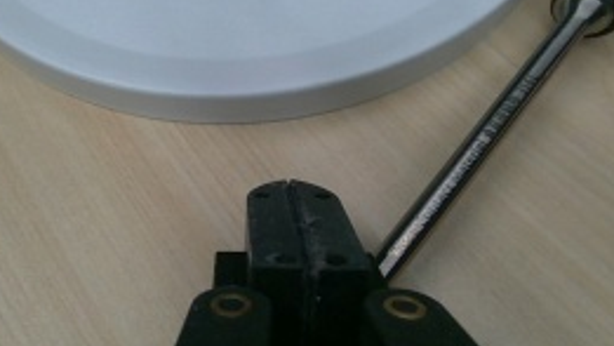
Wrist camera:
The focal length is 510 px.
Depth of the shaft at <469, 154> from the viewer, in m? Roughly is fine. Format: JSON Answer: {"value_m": 0.13}
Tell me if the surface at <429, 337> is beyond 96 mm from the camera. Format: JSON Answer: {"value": false}
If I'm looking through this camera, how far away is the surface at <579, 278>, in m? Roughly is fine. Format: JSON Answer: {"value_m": 0.12}
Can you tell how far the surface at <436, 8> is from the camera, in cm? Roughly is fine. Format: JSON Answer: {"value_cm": 14}
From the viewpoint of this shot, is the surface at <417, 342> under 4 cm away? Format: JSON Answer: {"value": false}
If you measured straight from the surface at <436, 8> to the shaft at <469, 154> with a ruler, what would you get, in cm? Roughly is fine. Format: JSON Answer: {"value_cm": 4}
